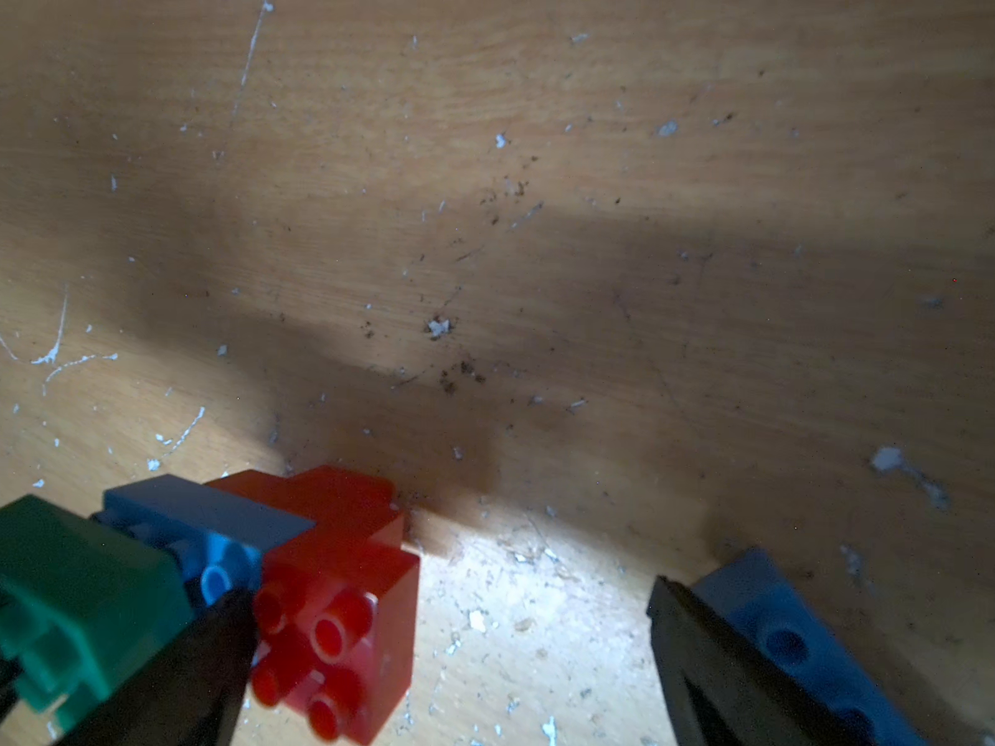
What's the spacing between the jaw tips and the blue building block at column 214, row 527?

Something like 0.056 metres.

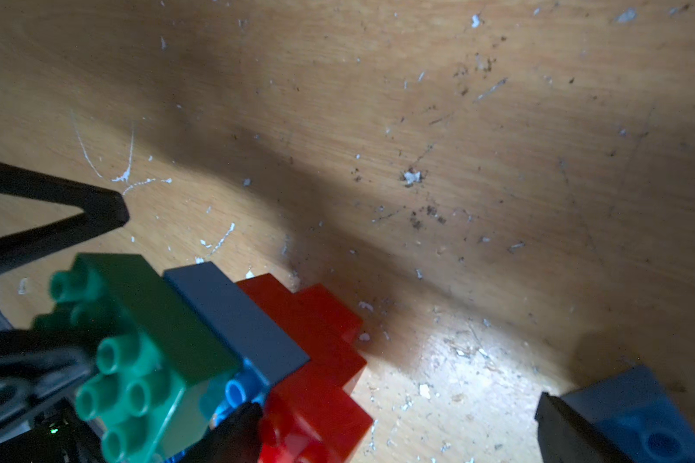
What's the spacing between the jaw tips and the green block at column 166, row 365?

Something like 0.069 metres.

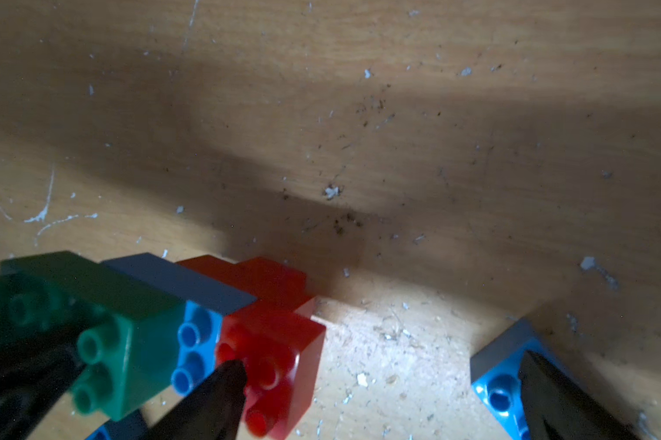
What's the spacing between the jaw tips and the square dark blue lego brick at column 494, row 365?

Something like 0.047 metres.

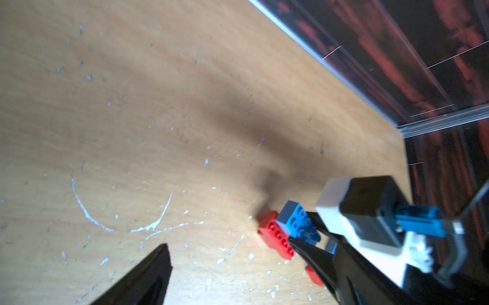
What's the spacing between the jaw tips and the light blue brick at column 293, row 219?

Something like 0.130 metres.

